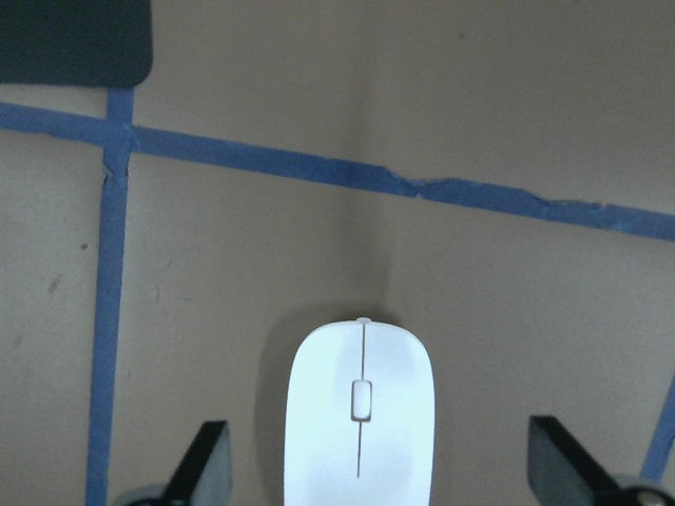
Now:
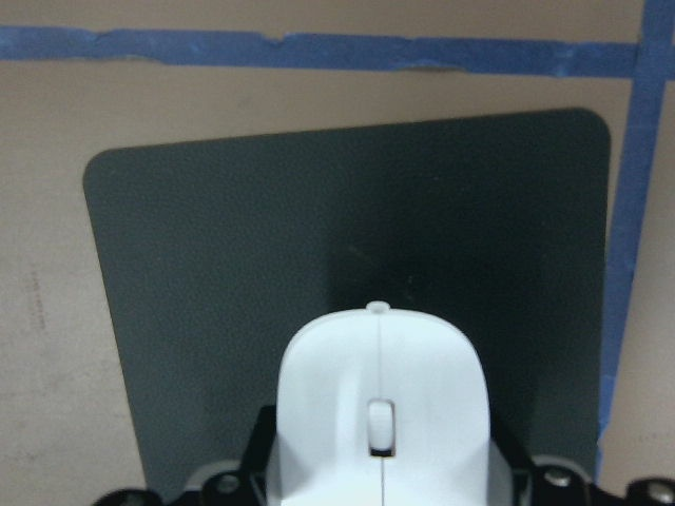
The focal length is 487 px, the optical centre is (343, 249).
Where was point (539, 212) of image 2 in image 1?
out of view
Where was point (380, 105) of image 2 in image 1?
out of view
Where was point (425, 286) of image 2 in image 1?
out of view
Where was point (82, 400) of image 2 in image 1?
out of view
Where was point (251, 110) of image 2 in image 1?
out of view
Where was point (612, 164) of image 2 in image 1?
out of view
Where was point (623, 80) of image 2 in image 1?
out of view
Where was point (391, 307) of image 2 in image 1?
out of view
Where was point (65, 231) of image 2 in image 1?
out of view
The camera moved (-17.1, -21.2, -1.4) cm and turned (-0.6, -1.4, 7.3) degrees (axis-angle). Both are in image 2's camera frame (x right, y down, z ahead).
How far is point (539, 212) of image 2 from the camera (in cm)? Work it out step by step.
In image 1: out of view, so can't triangulate
Depth by eye ≈ 15.4 cm
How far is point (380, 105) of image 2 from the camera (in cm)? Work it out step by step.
In image 1: out of view, so can't triangulate
Depth by eye ≈ 14.8 cm
